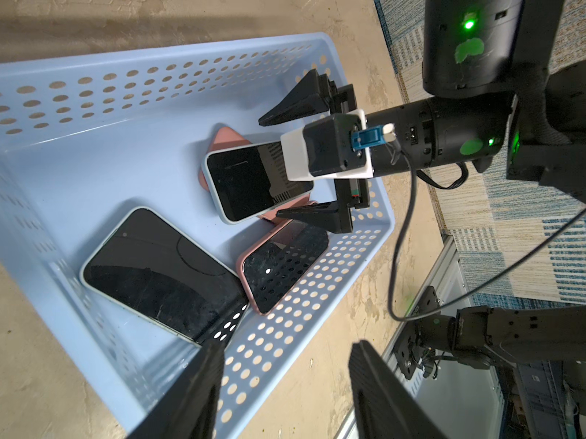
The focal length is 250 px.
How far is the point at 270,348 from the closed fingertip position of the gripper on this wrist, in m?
0.141

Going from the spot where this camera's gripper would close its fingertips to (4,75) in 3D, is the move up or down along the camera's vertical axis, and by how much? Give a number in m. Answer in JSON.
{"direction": "up", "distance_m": 0.115}

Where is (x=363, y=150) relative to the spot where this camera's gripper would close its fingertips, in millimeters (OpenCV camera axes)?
(46, -90, 63)

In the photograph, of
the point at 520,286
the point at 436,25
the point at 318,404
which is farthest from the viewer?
the point at 520,286

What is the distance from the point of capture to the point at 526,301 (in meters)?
0.622

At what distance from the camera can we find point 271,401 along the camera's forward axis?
0.953ft

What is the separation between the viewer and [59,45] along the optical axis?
0.630ft

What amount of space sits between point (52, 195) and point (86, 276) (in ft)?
0.207

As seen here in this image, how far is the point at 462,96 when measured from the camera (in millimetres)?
173

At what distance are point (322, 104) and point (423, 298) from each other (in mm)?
474

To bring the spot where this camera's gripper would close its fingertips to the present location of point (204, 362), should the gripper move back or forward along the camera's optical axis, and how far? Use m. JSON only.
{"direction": "back", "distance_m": 0.017}

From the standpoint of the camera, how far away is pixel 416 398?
1.567ft

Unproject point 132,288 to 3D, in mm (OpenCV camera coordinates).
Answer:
(-132, 53, 202)

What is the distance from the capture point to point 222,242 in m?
0.265

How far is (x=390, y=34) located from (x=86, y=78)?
67.0 centimetres

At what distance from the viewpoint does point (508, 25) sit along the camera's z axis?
0.140 meters

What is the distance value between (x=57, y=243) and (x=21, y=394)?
0.097 m

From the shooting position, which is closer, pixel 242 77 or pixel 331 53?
pixel 242 77

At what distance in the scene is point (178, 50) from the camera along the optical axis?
172mm

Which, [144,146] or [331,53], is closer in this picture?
[144,146]

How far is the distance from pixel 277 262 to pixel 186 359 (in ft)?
0.404

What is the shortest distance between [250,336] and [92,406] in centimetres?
12.8

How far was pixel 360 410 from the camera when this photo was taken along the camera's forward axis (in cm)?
8.6

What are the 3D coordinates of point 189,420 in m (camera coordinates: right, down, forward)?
(-0.027, 0.049, 0.065)

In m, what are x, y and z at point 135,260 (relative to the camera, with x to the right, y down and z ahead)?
(-0.132, 0.032, 0.206)

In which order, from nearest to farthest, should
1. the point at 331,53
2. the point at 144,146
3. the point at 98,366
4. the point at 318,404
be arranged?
the point at 98,366
the point at 144,146
the point at 331,53
the point at 318,404

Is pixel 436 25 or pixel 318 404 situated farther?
pixel 318 404
